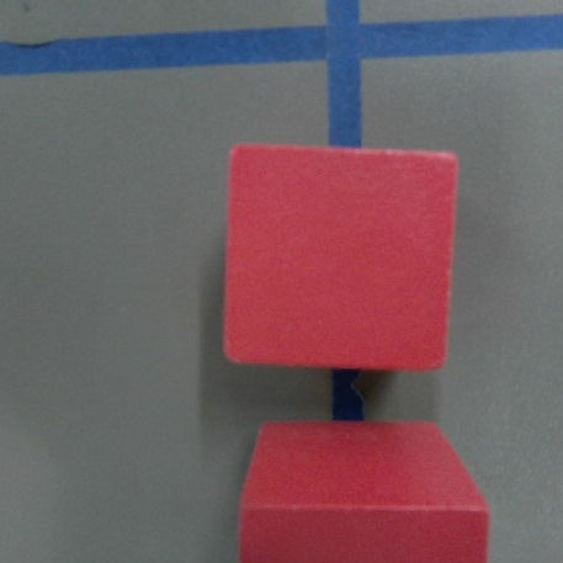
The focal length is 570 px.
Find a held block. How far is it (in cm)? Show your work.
Location: (365, 511)
Opposite edges: (240, 506), (487, 506)
Size in pixels = 487 − 240 = 247 px
Physical size ≈ 5.0 cm
Depth = focal length × physical size ÷ size in pixels = 570 × 5.0 ÷ 247 = 11.5 cm
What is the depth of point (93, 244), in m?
0.18
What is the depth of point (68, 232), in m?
0.18
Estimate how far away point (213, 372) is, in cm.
18.5
